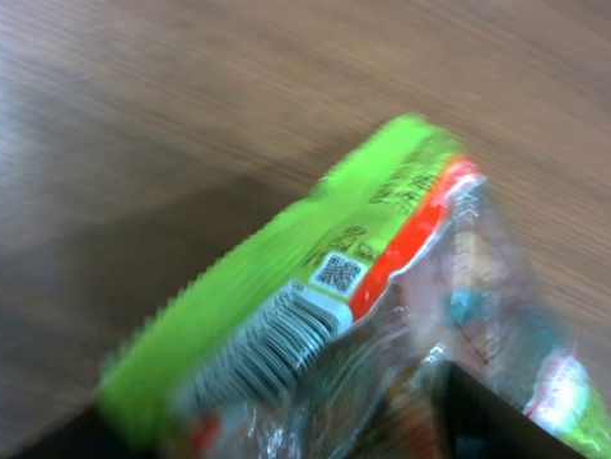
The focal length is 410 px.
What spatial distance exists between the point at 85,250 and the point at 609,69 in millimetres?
247

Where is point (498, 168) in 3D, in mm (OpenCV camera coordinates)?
(80, -25, 172)

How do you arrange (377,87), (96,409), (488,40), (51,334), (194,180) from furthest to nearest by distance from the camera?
(488,40), (377,87), (194,180), (51,334), (96,409)

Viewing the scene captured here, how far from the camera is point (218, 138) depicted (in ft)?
0.467

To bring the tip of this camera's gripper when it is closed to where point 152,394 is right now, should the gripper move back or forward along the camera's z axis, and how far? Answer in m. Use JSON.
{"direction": "back", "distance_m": 0.024}

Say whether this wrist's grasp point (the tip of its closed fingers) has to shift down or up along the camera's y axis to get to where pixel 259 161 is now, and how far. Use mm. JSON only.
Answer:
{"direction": "up", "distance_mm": 58}

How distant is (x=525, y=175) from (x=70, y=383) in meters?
0.183

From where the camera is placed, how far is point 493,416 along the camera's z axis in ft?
0.237

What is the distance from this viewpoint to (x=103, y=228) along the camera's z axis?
126 millimetres

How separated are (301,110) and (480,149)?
3.05 inches

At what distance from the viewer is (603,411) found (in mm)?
160

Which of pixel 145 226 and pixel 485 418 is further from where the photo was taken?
pixel 145 226

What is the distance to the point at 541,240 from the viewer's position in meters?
0.169

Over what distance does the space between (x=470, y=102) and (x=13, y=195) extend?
0.172 m

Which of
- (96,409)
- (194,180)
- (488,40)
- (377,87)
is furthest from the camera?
(488,40)

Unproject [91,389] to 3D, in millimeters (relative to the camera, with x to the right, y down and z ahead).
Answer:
(-61, 45, 116)

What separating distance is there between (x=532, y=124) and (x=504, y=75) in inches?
0.99

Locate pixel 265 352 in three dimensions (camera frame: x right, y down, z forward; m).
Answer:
(-0.008, 0.023, 0.078)

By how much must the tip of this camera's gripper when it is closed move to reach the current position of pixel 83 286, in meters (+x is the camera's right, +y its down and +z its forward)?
(-0.065, -0.018, 0.026)

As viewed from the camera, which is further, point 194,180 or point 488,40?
point 488,40

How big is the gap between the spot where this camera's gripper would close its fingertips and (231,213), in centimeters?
6.3

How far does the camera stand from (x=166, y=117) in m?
0.139

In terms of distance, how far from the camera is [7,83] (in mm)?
128

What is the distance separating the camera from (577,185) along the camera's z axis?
0.181m

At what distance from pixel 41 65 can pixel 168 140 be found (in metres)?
0.046

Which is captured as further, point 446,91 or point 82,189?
point 446,91

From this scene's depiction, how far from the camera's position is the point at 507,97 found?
182 millimetres
